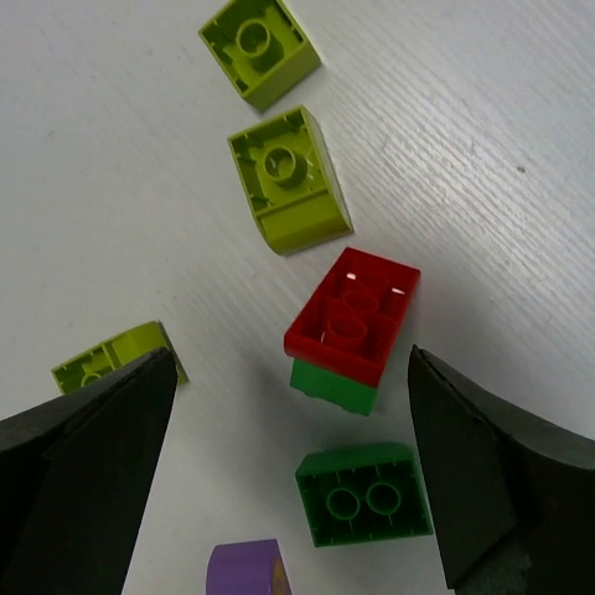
Q: If a bug swapped left and right in a detector, which object would it wrongly call the right one, the red two-by-four brick seen at (345,331) or the purple brick seen at (243,569)?
A: the purple brick
Q: A horizontal scan of the image sees the red two-by-four brick seen at (345,331) before the purple brick seen at (243,569). At which edge, right or left, does the scan finish?
A: left
